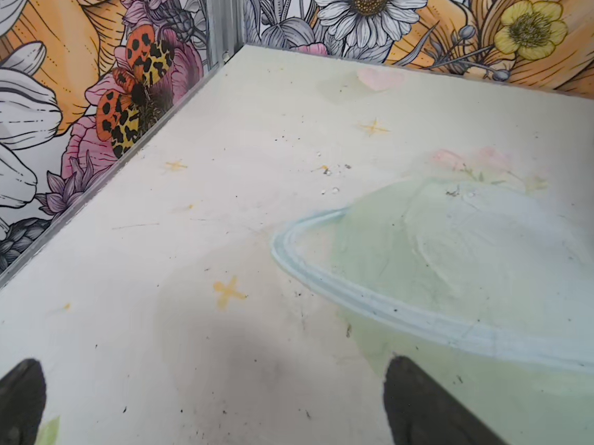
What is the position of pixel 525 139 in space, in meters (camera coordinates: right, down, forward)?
(0.198, -0.073, 0.366)

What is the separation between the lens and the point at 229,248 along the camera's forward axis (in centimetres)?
26.5

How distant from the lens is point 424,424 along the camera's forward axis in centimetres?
9.3

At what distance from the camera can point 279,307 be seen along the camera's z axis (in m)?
0.241

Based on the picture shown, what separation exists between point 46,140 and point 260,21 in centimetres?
35.1

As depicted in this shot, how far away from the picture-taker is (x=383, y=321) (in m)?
0.243

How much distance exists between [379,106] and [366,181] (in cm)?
11.4

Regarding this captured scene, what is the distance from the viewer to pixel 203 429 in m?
0.194

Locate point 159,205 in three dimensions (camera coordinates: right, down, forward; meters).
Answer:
(-0.119, -0.013, 0.285)

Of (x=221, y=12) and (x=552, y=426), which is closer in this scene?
(x=552, y=426)

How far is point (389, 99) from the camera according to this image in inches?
15.79

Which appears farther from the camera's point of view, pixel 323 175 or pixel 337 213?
pixel 323 175

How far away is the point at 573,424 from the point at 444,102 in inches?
10.88

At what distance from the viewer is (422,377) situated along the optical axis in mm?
95

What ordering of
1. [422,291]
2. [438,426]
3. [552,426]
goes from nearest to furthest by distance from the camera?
1. [438,426]
2. [552,426]
3. [422,291]

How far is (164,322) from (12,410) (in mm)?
155

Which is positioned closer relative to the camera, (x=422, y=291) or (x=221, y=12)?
(x=422, y=291)

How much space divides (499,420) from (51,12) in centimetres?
39.8

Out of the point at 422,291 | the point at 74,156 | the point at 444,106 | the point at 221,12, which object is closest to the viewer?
the point at 422,291

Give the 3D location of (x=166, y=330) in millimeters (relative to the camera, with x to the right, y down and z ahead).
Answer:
(-85, 65, 223)

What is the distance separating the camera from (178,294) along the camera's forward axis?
23.8cm

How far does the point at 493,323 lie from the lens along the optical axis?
0.251 m

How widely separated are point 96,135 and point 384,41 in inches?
14.74
